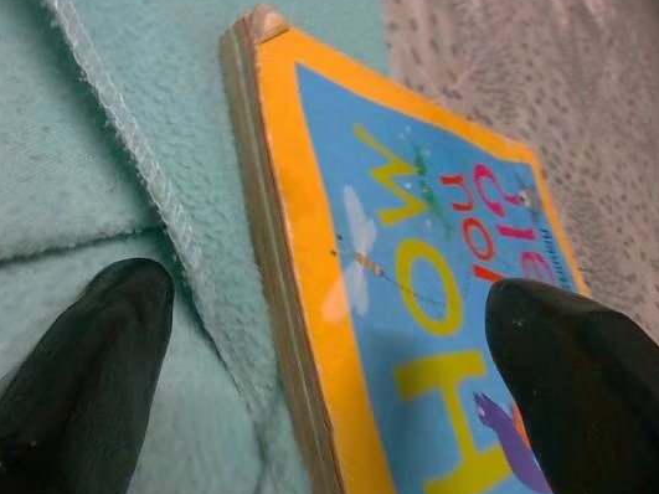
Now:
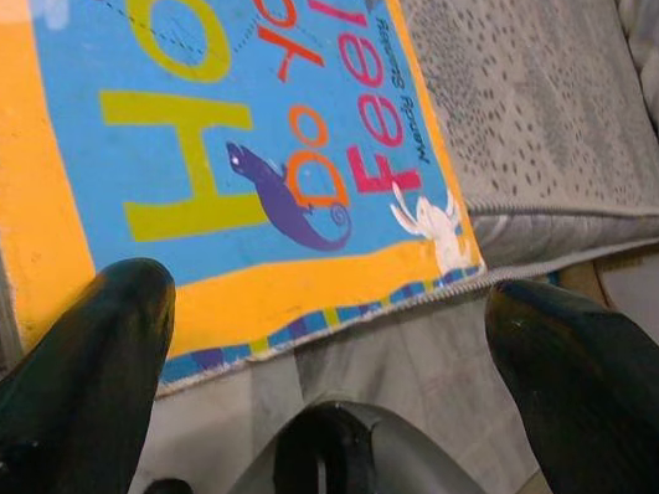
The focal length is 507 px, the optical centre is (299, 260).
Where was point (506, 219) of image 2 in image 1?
hidden
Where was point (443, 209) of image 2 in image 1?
hidden
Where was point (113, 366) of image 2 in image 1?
on the gripper
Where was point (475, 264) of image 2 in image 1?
out of view
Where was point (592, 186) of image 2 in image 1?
out of view
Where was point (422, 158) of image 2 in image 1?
hidden
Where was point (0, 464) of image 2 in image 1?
on the gripper
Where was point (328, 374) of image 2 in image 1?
out of view
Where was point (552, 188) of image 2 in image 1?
out of view
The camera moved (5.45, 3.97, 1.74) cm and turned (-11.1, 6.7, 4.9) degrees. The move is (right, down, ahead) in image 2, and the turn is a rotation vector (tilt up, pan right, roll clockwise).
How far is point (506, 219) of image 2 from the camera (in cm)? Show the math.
In image 1: hidden, so can't triangulate
Estimated depth ≈ 33.4 cm
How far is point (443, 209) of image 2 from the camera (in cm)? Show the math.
In image 1: hidden, so can't triangulate
Estimated depth ≈ 22.0 cm
